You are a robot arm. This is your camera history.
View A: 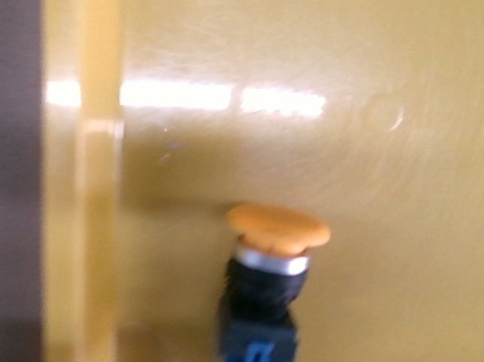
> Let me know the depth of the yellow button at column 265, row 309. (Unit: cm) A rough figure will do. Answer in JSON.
{"result_cm": 20}
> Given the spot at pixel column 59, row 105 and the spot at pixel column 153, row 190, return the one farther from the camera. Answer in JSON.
{"result": "spot at pixel column 153, row 190"}
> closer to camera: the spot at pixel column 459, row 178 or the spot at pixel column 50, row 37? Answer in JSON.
{"result": "spot at pixel column 50, row 37"}
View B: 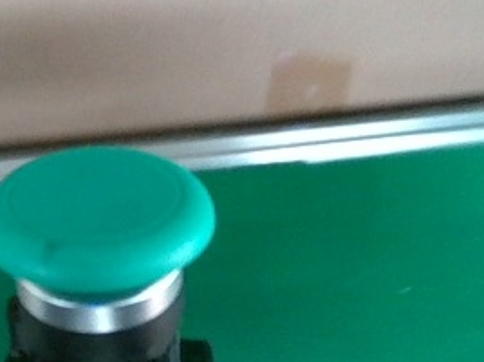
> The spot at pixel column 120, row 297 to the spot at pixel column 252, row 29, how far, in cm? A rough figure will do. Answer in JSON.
{"result_cm": 16}
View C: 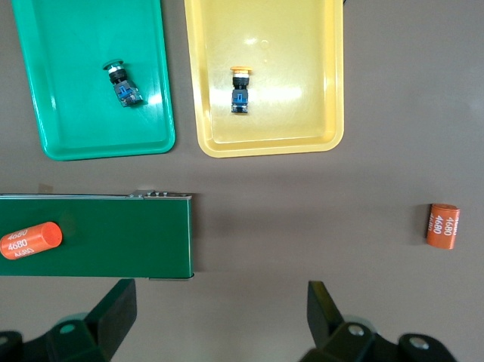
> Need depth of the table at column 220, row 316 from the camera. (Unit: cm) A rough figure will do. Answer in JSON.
{"result_cm": 63}
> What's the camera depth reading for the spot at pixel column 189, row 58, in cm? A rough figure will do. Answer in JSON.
{"result_cm": 53}
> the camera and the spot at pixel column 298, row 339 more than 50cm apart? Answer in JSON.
{"result": true}
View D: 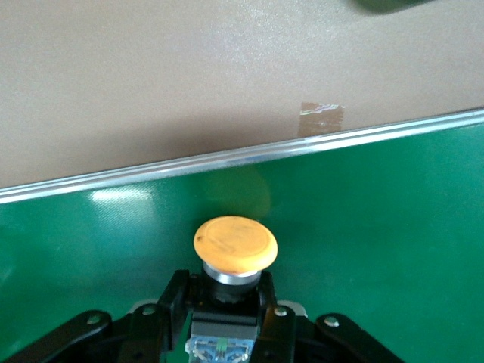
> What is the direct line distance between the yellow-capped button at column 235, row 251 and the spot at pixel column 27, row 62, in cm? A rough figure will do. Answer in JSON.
{"result_cm": 19}
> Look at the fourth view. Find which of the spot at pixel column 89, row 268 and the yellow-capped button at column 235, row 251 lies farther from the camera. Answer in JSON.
{"result": "spot at pixel column 89, row 268"}
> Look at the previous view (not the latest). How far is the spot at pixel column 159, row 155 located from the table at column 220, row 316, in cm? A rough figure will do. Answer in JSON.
{"result_cm": 36}
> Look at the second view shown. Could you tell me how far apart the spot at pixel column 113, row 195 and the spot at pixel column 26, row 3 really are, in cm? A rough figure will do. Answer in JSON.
{"result_cm": 14}
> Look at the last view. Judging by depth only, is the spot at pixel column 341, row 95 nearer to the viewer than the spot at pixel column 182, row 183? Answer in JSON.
{"result": false}
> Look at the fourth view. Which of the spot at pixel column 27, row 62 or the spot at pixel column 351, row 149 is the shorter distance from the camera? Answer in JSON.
{"result": "spot at pixel column 351, row 149"}
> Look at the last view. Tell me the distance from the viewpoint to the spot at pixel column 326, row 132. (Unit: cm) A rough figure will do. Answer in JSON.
{"result_cm": 20}
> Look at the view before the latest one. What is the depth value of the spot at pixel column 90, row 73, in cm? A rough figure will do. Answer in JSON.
{"result_cm": 54}
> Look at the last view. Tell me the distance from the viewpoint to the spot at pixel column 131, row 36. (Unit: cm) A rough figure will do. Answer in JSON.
{"result_cm": 19}
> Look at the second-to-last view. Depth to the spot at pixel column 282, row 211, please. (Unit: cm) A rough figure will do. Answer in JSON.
{"result_cm": 58}
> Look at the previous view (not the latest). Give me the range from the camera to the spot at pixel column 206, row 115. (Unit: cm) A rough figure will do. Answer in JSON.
{"result_cm": 54}
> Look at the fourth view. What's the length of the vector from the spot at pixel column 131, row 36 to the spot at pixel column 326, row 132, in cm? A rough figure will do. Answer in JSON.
{"result_cm": 14}
